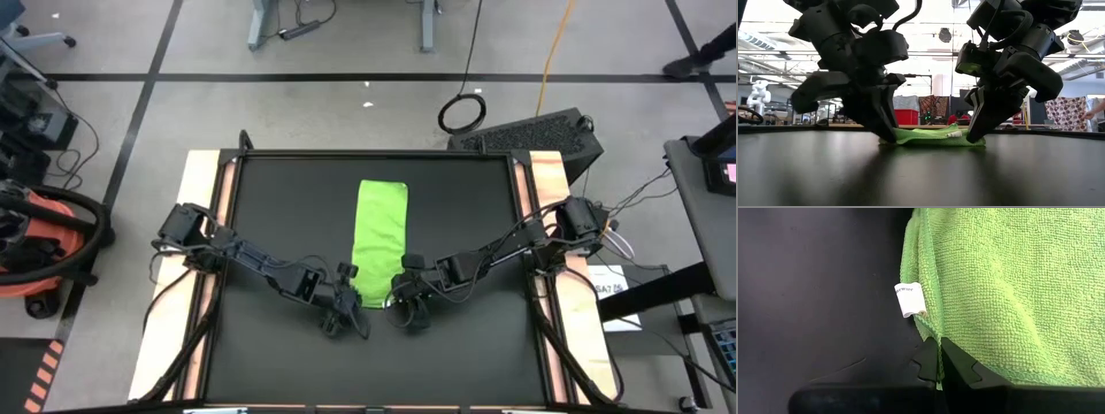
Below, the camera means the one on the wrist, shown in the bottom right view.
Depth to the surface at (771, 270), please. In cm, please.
Approx. 14.0 cm.
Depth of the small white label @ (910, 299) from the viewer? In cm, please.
Approx. 11.4 cm.
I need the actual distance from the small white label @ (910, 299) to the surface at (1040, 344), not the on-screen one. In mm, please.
Approx. 80 mm.
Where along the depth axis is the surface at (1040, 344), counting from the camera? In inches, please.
Approx. 4.2 in.
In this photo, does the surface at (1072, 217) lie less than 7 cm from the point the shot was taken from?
No.
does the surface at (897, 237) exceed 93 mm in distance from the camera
Yes.
